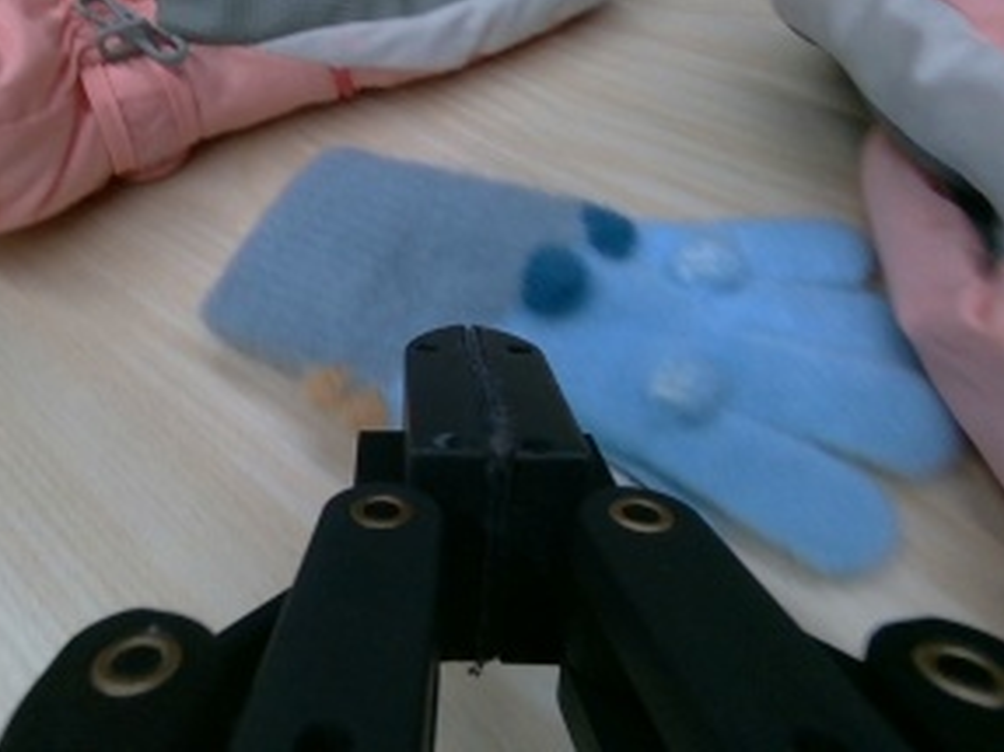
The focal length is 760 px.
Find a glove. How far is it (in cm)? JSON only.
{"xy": [715, 330], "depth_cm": 15.2}
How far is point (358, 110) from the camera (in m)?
0.201
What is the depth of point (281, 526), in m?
0.139
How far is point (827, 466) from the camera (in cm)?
13.3
